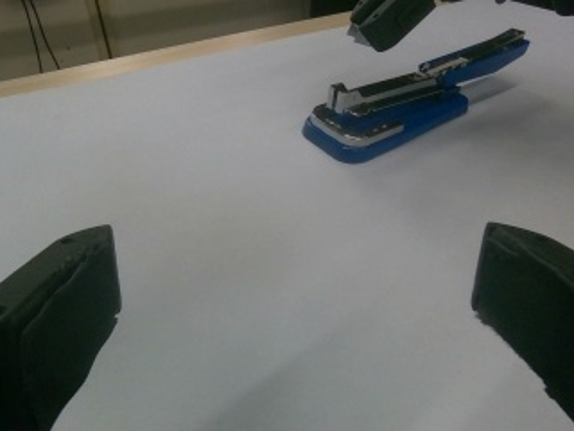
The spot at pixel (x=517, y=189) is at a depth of 9.7 inches.
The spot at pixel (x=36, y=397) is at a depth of 2.3 inches.
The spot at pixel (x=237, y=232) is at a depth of 8.1 inches.
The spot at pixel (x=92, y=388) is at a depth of 5.6 inches.
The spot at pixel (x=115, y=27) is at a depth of 50.2 inches.
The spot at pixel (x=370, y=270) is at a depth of 7.6 inches.
